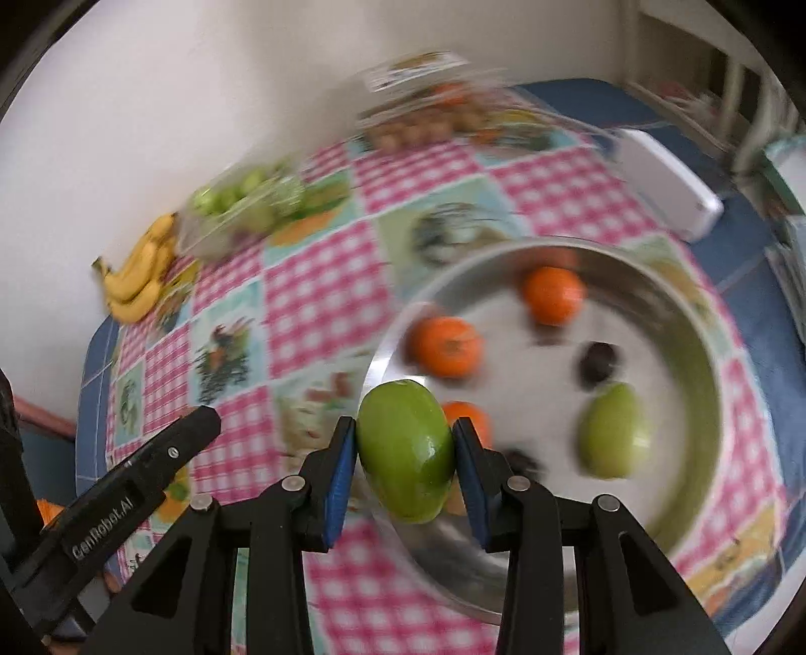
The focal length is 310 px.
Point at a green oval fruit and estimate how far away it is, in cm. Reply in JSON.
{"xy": [404, 433], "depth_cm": 10.5}
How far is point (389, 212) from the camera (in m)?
0.27
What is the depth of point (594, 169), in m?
0.22
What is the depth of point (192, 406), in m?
0.27
